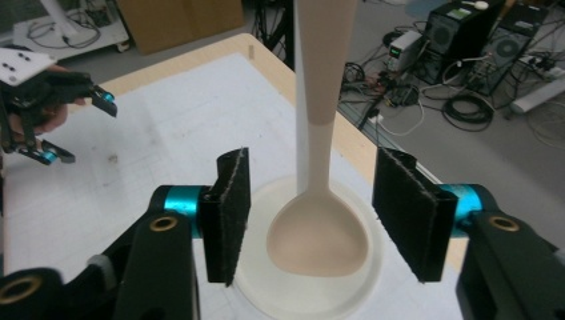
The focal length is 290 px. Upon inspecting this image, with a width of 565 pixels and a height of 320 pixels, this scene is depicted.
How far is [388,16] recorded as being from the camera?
80.96 inches

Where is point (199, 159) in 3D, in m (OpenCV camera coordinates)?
(-0.143, 0.000, 0.500)

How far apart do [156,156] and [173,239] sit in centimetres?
49.0

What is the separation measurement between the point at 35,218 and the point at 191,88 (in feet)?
1.16

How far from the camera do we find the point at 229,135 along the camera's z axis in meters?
0.53

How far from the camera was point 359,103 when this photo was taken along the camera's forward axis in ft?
5.03

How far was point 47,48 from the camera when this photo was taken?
72.59 inches

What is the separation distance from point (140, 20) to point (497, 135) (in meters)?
2.02

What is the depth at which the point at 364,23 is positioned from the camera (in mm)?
2026

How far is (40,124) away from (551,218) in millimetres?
1537

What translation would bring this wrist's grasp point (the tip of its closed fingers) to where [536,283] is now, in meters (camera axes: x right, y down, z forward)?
(0.034, 0.014, -0.064)

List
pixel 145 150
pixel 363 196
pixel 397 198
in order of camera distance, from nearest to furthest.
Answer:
pixel 397 198, pixel 363 196, pixel 145 150

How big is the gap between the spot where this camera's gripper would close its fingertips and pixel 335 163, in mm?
373

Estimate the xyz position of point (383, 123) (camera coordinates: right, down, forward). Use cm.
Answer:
(49.9, -17.9, 143.2)

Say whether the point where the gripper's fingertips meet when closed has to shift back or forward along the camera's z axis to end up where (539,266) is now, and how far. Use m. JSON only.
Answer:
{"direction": "back", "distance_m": 0.060}

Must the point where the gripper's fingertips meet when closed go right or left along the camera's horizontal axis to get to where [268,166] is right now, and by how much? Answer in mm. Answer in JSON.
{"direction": "left", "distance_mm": 31}

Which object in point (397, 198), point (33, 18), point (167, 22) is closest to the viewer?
point (397, 198)

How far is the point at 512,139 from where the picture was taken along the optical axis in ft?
4.33

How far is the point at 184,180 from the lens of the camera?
1.555ft

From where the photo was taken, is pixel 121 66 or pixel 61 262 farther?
pixel 121 66

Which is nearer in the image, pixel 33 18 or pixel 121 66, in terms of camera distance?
pixel 121 66

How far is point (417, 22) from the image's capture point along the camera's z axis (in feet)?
6.55

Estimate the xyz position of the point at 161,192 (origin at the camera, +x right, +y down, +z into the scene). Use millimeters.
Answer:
(-33, 9, 79)

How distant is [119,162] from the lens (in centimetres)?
50.5

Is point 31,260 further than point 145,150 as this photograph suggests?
No

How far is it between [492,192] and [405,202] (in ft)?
4.48

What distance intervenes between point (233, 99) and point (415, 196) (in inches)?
21.66
